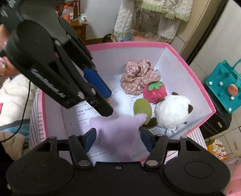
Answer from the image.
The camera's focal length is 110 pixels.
range to the white panda plush located at <172, 111>: 212 millimetres
nearer item, the point at <145, 44> vs the pink-rimmed white box located at <201, 90>: The pink-rimmed white box located at <201, 90>
the green plush located at <142, 110> camera range: 236 millimetres
camera range to the strawberry plush located at <155, 91>: 259 millimetres
line length the lilac plush located at <118, 133> to the strawberry plush located at <155, 91>: 135 millimetres
